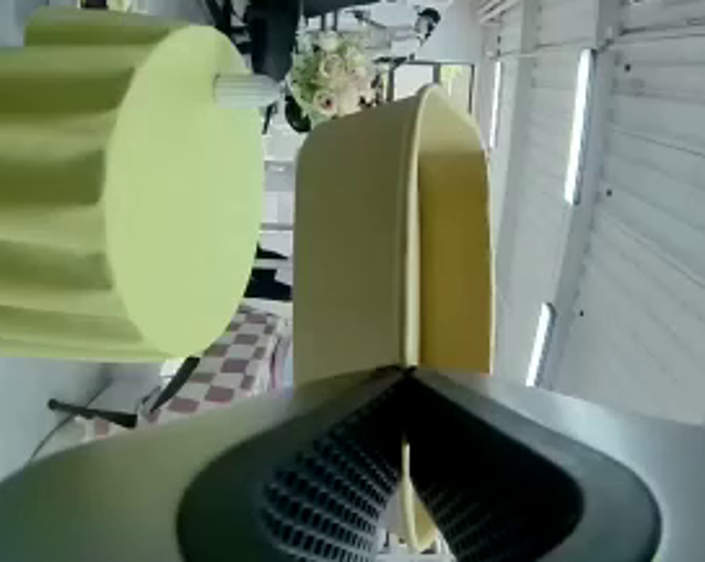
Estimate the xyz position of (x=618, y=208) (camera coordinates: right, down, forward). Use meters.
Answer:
(2.219, -0.523, 2.815)

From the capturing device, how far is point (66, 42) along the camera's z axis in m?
0.456

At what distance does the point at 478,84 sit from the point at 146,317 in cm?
599.1

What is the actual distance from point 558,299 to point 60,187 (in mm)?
4063

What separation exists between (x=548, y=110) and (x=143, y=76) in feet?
15.964

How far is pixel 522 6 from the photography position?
403.9 cm

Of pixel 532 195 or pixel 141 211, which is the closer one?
pixel 141 211

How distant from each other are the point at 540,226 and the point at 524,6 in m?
2.996

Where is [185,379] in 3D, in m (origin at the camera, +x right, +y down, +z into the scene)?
(-0.561, 0.344, 1.324)

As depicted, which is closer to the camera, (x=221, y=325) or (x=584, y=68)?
(x=221, y=325)

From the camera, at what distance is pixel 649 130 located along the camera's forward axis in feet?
7.443

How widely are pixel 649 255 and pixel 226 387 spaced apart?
286.6cm

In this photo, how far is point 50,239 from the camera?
47.0cm

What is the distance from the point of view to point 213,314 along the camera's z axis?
0.855 meters

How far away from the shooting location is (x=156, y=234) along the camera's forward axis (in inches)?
23.38

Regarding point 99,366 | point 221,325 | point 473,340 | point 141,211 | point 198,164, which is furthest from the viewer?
point 99,366

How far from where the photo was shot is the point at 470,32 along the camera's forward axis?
192.43 inches

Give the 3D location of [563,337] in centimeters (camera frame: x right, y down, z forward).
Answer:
(219.1, 68.0, 386.4)

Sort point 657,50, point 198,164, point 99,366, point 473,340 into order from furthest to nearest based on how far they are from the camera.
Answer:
1. point 657,50
2. point 99,366
3. point 198,164
4. point 473,340

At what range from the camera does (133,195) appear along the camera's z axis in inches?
20.26

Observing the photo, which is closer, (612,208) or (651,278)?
(651,278)

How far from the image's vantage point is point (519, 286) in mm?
5336

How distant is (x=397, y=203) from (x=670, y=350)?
305.9cm
